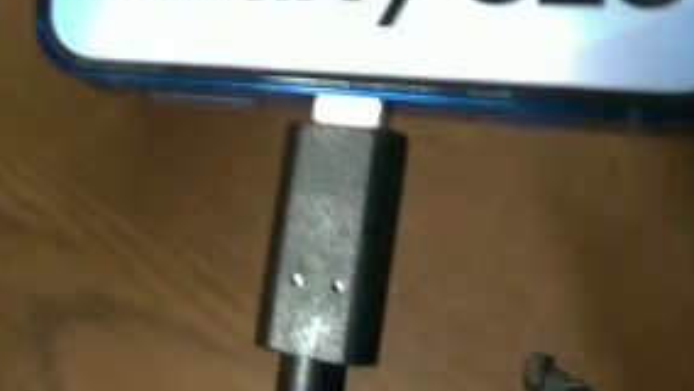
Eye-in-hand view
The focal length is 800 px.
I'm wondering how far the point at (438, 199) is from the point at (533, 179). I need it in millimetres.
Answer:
Estimated: 40 mm.
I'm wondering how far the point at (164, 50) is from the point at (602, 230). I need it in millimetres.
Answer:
Estimated: 274 mm.
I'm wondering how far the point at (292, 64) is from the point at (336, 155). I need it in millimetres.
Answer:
Estimated: 10 mm.
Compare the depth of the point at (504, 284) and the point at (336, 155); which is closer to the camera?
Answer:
The nearer one is the point at (336, 155).
